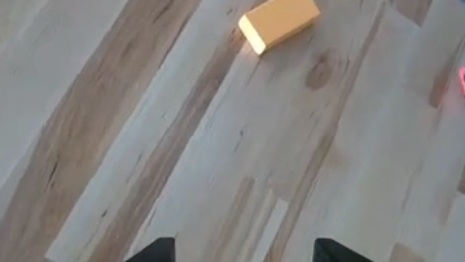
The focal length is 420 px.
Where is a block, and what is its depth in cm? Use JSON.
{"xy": [285, 14], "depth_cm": 31.7}
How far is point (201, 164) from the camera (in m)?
0.295
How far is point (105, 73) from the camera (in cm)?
28.6
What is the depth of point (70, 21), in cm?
28.5
